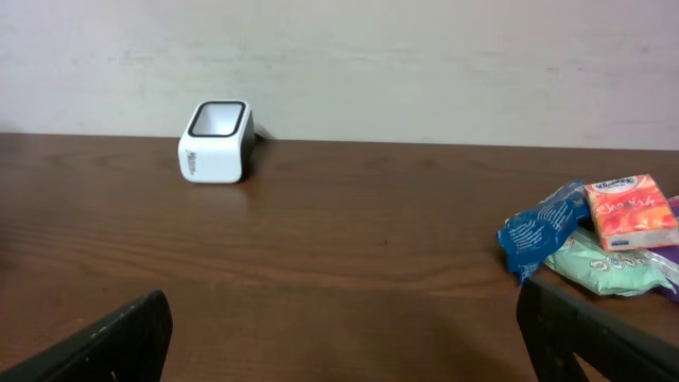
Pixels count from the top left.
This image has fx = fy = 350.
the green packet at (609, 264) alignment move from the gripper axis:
Right 24.1 cm, down 11.5 cm.
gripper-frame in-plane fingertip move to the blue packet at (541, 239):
Right 18.7 cm, down 10.1 cm.
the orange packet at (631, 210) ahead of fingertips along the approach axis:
21.4 cm.
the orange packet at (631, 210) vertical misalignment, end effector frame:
Down 8.0 cm.
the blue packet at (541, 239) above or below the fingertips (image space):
Above.
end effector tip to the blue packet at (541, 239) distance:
28.9 cm.
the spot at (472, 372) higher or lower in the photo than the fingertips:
Lower.
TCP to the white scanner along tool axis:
36.8 cm.
